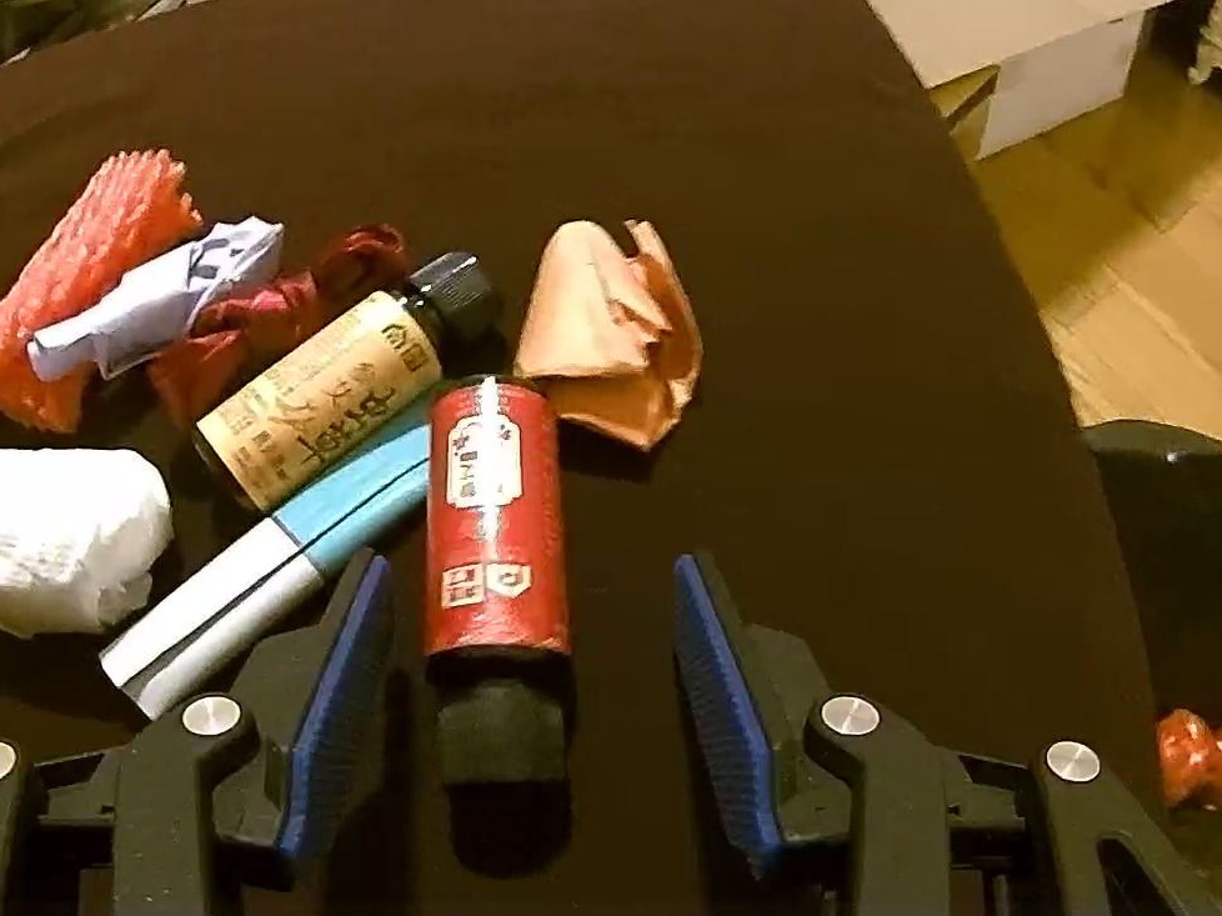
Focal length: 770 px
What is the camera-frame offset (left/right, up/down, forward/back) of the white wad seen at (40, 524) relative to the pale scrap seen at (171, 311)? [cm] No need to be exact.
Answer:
0 centimeters left, 4 centimeters down, 6 centimeters back
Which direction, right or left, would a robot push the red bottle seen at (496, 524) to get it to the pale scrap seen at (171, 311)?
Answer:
left
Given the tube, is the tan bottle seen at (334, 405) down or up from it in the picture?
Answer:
up
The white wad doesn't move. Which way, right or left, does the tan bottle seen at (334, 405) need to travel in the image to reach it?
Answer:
left
